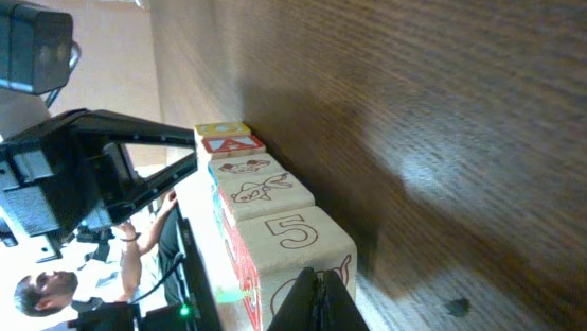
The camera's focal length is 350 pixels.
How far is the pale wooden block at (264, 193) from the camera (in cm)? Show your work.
True size ~ 3.1 cm
Endpoints: (223, 203), (302, 185)
Size in the image = sqrt((302 - 223)**2 + (203 - 185)**2) = 81 px
Depth = focal length * true size / size in the image = 350 * 3.1 / 81 = 13.4 cm
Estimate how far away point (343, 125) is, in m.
0.117
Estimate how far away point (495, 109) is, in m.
0.067
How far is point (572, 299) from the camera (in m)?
0.059
